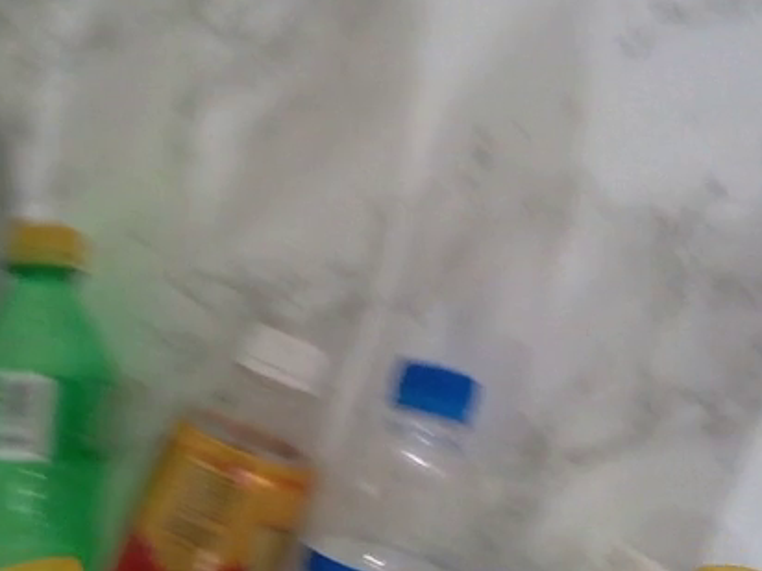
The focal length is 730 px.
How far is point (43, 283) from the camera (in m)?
0.286
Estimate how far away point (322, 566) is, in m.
0.237
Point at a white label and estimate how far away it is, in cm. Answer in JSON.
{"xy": [24, 394], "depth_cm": 26.2}
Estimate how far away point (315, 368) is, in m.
0.267
